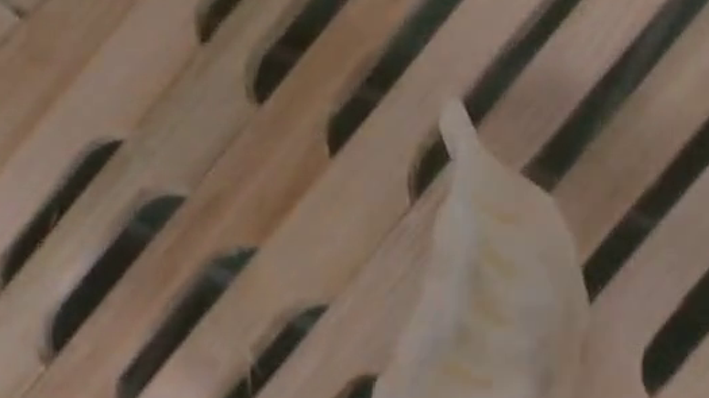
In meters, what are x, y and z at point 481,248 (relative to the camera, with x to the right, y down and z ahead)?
(0.015, 0.006, 0.149)

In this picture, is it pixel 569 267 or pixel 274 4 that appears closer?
pixel 569 267

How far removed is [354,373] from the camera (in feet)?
0.537

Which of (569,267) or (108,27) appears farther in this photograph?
(108,27)

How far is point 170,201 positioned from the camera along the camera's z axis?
17.9 cm

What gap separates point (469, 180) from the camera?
15.4cm

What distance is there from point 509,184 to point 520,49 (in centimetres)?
2.6

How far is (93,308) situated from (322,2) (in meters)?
0.056

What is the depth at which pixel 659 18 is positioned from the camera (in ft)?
0.565

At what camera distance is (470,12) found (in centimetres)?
17.5

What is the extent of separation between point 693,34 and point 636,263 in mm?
32

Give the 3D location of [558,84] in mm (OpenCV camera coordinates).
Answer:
(27, -15, 170)

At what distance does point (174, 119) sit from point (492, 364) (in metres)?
0.060

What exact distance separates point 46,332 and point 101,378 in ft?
0.040

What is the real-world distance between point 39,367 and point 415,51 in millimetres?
70

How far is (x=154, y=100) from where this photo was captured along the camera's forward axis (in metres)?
0.177

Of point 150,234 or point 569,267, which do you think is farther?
point 150,234

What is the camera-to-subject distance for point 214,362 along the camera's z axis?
0.167m

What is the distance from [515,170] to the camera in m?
0.165

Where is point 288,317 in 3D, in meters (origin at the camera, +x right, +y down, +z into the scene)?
(-0.009, 0.016, 0.169)

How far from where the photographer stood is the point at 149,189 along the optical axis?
17.6cm
